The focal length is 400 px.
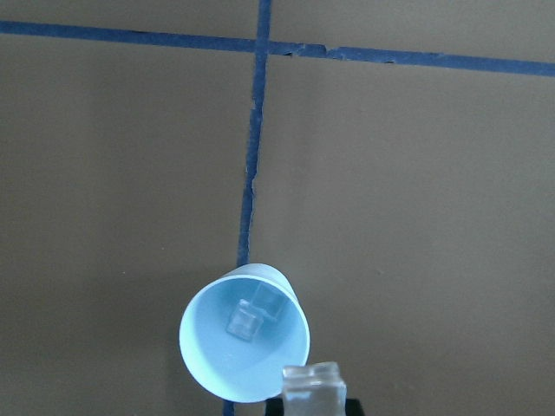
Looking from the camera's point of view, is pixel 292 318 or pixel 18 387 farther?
pixel 18 387

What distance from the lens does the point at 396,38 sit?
0.978 feet

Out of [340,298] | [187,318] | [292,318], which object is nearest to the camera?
[187,318]

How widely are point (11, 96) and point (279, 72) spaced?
0.699 feet

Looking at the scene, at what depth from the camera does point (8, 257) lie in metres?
0.33

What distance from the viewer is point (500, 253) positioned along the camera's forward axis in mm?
305

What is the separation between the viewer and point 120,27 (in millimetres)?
308

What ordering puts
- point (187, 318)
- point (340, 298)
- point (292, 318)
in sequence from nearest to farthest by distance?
1. point (187, 318)
2. point (292, 318)
3. point (340, 298)

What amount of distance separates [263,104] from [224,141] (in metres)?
0.04

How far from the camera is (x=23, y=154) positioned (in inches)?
12.56

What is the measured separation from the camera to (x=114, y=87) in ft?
1.02

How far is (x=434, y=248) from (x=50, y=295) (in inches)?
12.13

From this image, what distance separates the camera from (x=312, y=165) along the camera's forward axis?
30.8 cm

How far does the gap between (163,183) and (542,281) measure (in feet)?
0.99

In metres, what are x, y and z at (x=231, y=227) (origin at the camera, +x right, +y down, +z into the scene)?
(-0.037, 0.016, 0.315)

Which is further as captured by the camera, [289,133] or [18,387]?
[18,387]

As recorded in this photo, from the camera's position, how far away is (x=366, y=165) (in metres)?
0.31

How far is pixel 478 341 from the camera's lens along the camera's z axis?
1.020 ft

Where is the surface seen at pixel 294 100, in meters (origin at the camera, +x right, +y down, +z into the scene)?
(0.012, -0.081, 0.305)

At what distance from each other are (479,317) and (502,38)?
21.1cm

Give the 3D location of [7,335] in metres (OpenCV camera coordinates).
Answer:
(-0.224, 0.107, 0.330)

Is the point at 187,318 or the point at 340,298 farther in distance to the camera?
the point at 340,298

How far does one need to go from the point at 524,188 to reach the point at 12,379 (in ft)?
1.44
